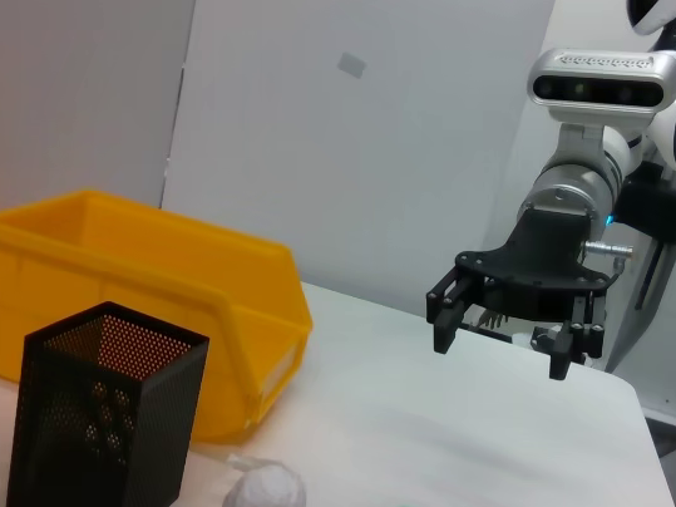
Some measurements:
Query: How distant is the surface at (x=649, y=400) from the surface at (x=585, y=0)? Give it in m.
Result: 1.32 m
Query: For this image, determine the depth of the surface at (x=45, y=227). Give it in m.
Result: 0.59 m
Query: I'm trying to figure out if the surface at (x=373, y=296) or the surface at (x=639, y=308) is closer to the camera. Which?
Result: the surface at (x=373, y=296)
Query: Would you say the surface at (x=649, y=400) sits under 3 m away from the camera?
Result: yes
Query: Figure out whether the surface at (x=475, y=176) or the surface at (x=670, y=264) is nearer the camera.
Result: the surface at (x=475, y=176)
